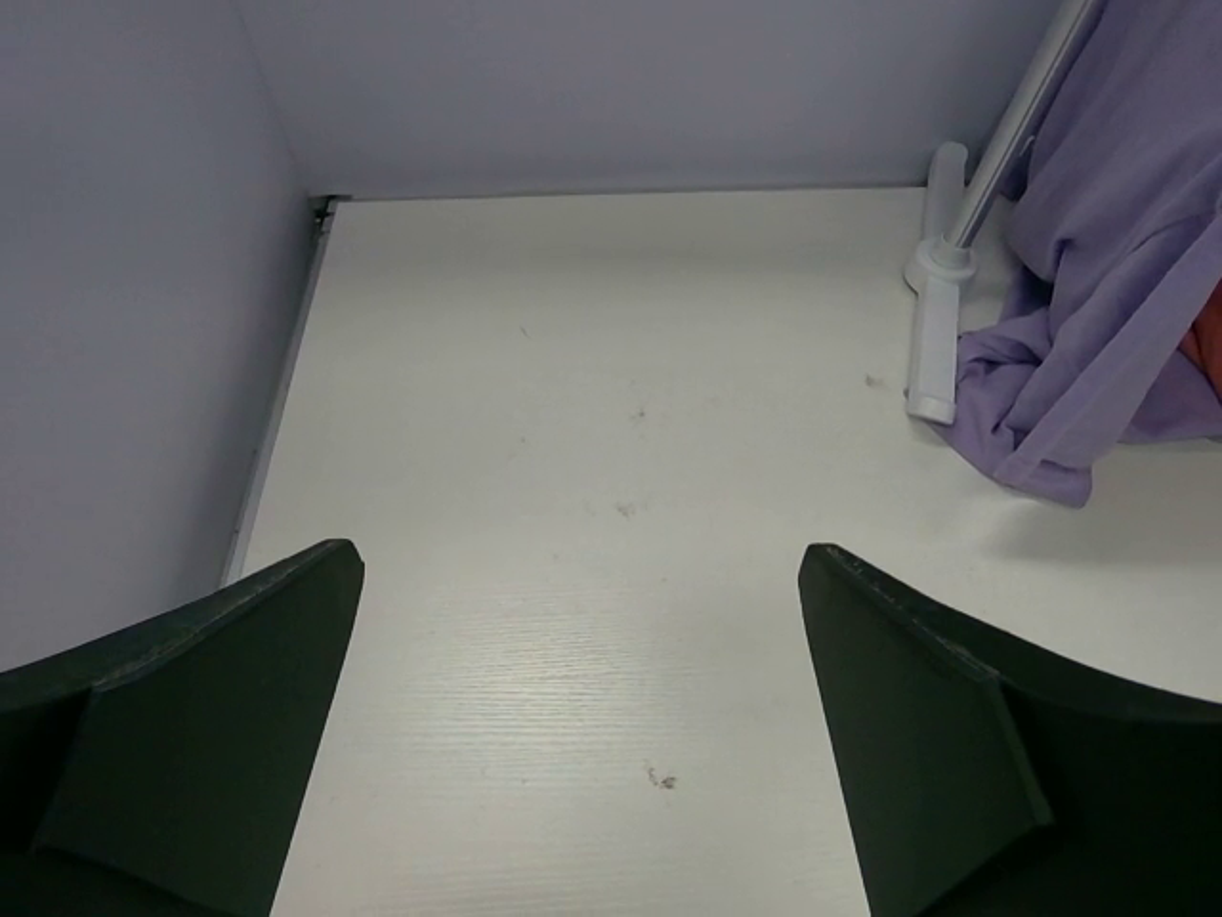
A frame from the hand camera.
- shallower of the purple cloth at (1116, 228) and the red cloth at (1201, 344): purple cloth
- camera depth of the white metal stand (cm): 64.2
